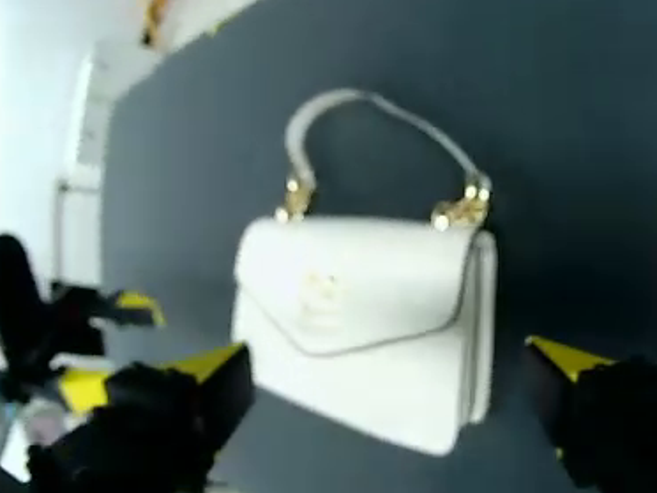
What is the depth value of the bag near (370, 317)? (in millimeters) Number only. 218
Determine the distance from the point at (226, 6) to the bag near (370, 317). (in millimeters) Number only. 2324
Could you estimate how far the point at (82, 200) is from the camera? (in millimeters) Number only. 2215
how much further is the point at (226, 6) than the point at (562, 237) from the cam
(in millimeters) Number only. 1696
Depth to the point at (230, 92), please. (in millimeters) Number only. 427
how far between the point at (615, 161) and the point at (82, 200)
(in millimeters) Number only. 2807
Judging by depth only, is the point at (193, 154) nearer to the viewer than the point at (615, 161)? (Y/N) N.
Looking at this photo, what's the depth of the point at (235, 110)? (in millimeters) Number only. 416
